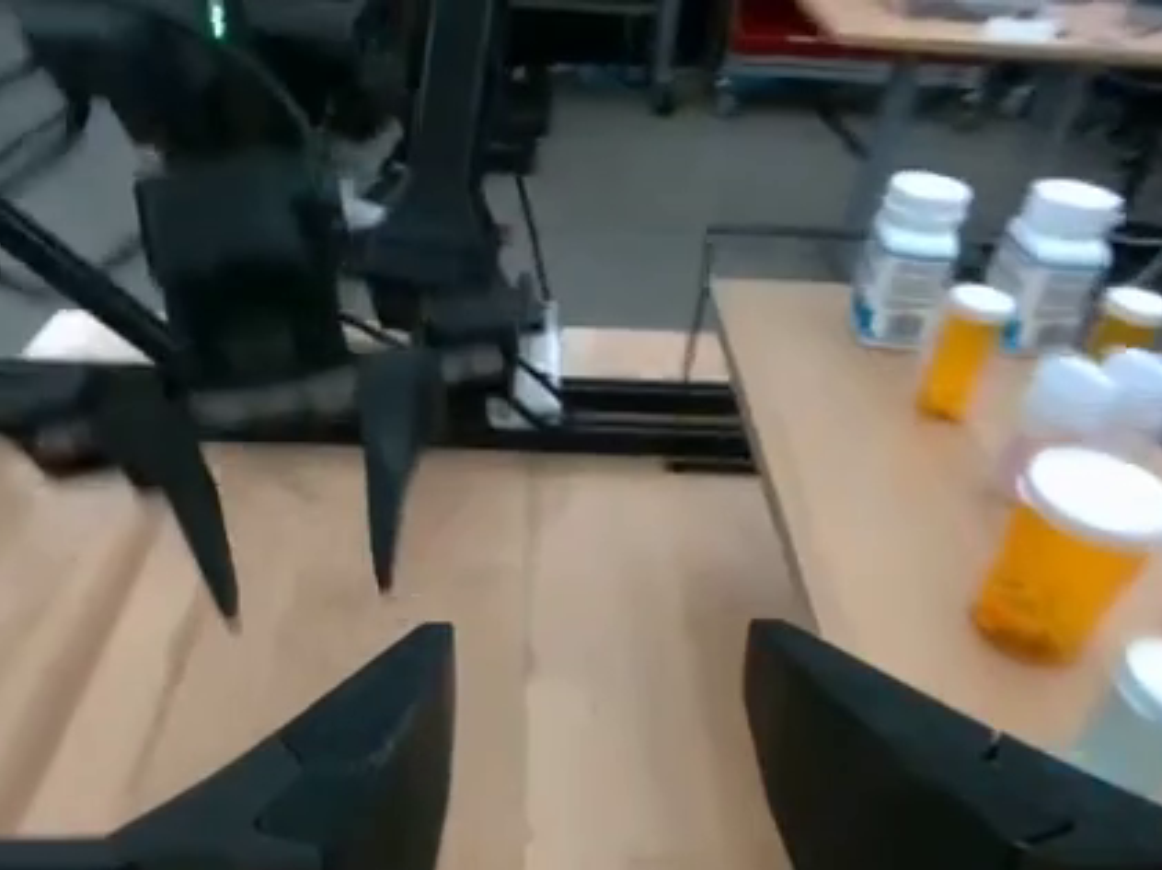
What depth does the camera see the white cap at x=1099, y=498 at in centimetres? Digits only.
27.8

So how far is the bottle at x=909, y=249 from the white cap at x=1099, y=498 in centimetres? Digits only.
20.8

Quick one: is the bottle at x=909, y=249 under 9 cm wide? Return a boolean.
True

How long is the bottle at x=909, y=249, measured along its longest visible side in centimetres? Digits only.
8.7

